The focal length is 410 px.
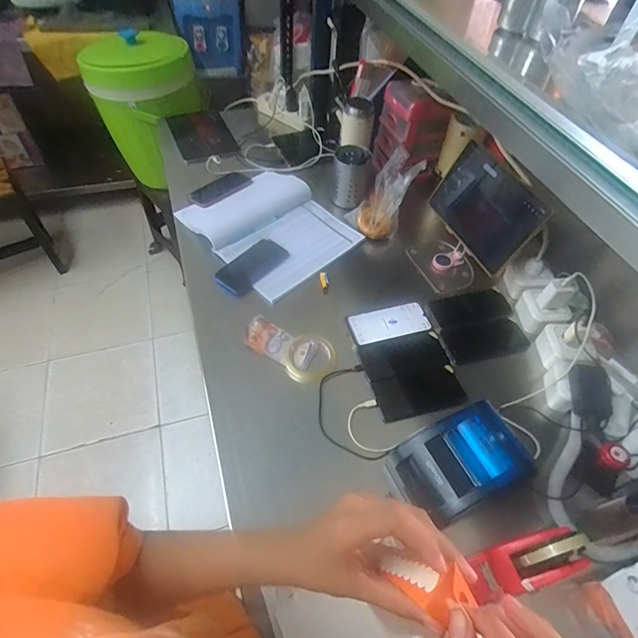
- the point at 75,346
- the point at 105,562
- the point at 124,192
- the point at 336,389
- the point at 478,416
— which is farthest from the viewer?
the point at 124,192

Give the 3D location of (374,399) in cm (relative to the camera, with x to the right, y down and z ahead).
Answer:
(9.9, 14.4, 72.7)

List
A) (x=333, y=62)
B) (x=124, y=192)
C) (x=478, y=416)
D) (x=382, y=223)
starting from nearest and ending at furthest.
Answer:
(x=478, y=416) < (x=382, y=223) < (x=333, y=62) < (x=124, y=192)

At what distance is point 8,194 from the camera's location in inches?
51.96

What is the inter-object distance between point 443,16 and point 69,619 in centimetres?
159.2

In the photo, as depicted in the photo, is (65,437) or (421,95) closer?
(421,95)

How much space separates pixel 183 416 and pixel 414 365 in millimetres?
965

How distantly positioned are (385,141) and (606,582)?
103.6cm

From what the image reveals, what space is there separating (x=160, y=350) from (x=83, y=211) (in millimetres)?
809

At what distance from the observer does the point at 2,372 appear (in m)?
1.460

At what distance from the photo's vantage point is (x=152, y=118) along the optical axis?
123.0cm

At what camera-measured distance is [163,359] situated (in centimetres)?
155.3

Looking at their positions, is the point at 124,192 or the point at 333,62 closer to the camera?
the point at 333,62

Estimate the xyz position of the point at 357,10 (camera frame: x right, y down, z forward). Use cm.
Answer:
(9.5, -76.3, 100.4)

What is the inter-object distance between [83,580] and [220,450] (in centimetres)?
36.3

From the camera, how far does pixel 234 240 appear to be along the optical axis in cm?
94.1

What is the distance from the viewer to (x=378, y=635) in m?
0.499

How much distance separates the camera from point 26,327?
152.8 cm

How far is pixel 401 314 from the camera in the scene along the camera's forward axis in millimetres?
836

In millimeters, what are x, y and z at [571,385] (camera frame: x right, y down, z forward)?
(435, 115, 699)

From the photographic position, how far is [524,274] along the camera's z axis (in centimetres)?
85.8

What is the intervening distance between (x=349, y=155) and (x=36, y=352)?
1.332 m

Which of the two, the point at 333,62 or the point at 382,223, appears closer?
the point at 382,223
